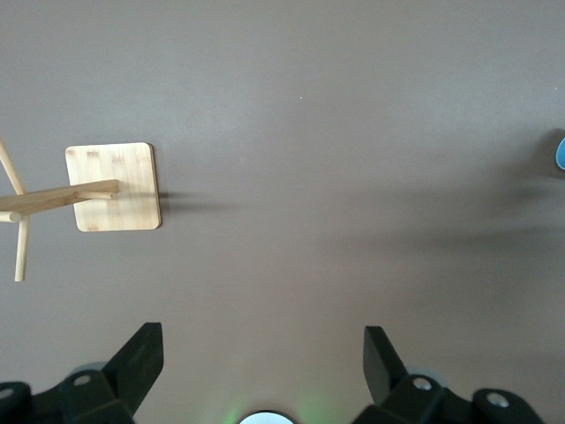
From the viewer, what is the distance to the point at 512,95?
22.96 inches

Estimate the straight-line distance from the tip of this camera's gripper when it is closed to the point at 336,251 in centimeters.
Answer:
49.5

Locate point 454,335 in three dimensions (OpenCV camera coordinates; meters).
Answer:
(0.334, 0.236, 0.671)

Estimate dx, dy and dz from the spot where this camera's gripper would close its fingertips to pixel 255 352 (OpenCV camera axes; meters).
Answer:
(-0.050, 0.216, 0.530)

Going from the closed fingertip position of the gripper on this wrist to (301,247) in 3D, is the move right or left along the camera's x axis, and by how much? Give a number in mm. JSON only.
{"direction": "right", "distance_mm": 41}

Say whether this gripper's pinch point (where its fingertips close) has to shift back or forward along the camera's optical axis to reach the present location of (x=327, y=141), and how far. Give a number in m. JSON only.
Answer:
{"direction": "forward", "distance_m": 0.445}

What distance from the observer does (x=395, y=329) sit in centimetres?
67.3

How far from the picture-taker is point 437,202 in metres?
0.623

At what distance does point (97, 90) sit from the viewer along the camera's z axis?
606mm

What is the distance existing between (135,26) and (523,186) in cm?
74.2

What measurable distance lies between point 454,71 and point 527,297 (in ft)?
1.459

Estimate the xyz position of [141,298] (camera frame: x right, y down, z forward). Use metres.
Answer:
(-0.287, 0.164, 0.680)

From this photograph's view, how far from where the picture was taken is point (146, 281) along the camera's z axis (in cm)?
67.3

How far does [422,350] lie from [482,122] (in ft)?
1.463

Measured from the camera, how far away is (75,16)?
0.585 meters

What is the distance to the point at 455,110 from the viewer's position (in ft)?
1.941

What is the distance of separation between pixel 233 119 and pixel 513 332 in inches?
26.53

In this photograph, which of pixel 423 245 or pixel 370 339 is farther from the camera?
pixel 423 245

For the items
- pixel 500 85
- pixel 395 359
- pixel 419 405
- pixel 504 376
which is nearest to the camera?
pixel 419 405

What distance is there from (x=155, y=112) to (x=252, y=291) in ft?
1.234

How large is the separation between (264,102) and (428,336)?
21.54 inches

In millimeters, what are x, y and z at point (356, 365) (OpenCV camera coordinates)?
(144, 303, 691)

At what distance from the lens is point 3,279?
2.241ft

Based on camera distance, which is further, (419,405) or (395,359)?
(395,359)

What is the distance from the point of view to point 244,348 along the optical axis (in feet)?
2.273

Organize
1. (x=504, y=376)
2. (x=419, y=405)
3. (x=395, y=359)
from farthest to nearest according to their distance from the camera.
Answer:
(x=504, y=376) → (x=395, y=359) → (x=419, y=405)
